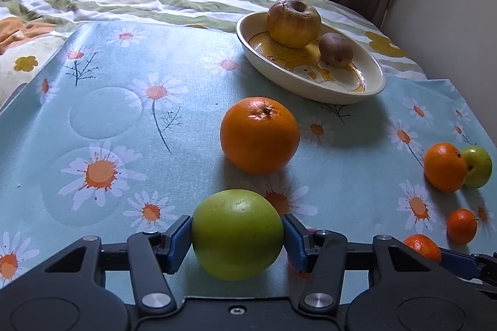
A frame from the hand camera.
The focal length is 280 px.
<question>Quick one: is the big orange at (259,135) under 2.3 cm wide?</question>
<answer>Nope</answer>
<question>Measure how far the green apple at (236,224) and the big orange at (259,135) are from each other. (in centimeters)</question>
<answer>7.7 cm</answer>
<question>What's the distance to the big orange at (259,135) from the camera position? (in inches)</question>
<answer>7.3 in</answer>
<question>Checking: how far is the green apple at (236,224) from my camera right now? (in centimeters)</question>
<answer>12.5 cm</answer>
